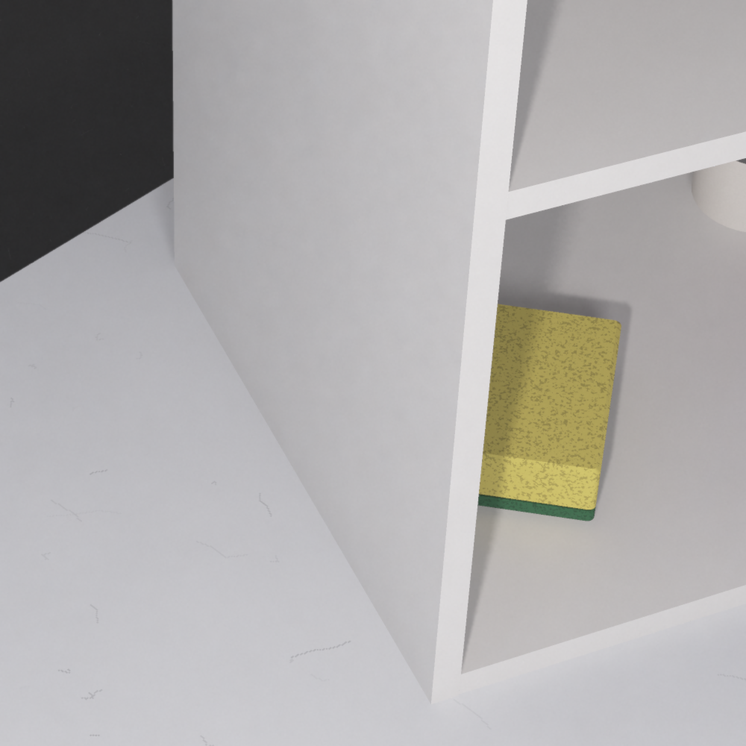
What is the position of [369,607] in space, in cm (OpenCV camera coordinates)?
(-0.1, 9.7, 116.1)

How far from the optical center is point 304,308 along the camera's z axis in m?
1.146

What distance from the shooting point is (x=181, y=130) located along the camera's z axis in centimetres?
124.6

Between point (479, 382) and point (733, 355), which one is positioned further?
point (733, 355)

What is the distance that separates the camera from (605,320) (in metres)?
1.233

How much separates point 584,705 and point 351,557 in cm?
11.9

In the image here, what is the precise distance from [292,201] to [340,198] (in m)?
0.059

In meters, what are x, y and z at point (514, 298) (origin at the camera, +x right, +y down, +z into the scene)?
(0.065, -0.034, 1.287)

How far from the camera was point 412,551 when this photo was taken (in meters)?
1.098

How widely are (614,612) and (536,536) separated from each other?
51 mm

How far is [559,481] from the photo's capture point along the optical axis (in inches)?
46.09

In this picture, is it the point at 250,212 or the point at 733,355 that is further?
the point at 733,355

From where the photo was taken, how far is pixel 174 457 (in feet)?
4.002

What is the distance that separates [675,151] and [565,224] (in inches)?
14.07

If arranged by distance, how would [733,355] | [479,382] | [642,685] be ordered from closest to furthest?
[479,382] → [642,685] → [733,355]

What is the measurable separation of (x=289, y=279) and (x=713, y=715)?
0.813 feet

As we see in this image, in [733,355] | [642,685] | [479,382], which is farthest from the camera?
[733,355]

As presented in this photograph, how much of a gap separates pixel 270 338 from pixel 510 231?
0.561 feet

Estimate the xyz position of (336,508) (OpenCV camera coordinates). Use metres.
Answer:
(-0.015, 0.057, 1.175)

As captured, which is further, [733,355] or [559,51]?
[733,355]

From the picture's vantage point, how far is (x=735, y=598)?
116.6cm

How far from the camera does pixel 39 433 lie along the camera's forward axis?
1.227 m

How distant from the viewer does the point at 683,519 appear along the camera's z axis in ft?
3.899
